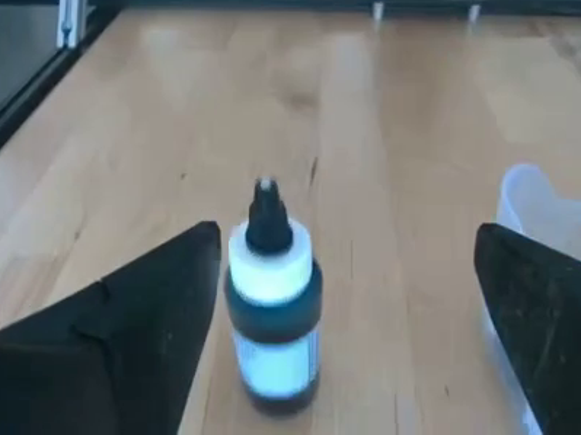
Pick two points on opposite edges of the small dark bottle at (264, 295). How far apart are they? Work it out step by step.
Real size ≈ 3.2 cm
Edges: (225, 294), (320, 298)
Apparent size = √((320 − 225)² + (298 − 294)²) = 95 px
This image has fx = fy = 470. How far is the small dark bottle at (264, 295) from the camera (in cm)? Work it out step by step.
Depth = focal length × real size / apparent size = 470 × 3.2 / 95 = 15.8 cm
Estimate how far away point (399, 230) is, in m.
0.284
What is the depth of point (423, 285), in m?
0.253
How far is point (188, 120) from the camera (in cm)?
37.7
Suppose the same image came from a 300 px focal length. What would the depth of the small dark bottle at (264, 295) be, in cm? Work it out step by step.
Depth = focal length × real size / apparent size = 300 × 3.2 / 95 = 10.1 cm
